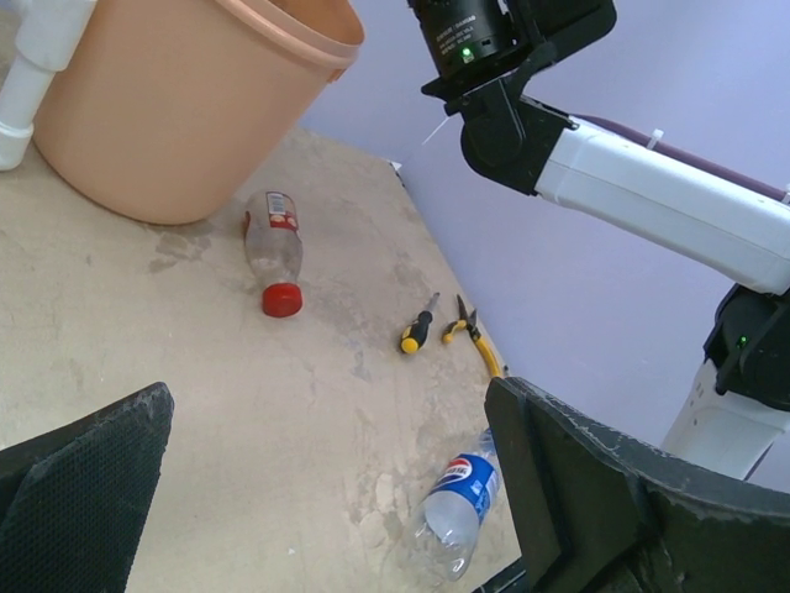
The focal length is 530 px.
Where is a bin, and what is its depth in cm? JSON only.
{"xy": [187, 87], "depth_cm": 39.8}
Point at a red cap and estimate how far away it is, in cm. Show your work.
Location: (280, 297)
Endpoints: (262, 300), (301, 300)
Size in the image = 301 - 262 = 39 px
Real size ≈ 4.0 cm
Depth = focal length × real size / size in the image = 530 × 4.0 / 39 = 54.4 cm
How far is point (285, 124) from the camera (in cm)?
48.0
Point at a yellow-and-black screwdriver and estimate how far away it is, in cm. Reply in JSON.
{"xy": [411, 340], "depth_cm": 66.6}
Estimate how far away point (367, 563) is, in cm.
45.4
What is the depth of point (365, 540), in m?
0.468
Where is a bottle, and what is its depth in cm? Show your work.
Location: (273, 240)
Endpoints: (247, 254), (301, 254)
Size in the image = 301 - 247 = 54 px
Real size ≈ 5.9 cm
Depth = focal length × real size / size in the image = 530 × 5.9 / 54 = 57.9 cm
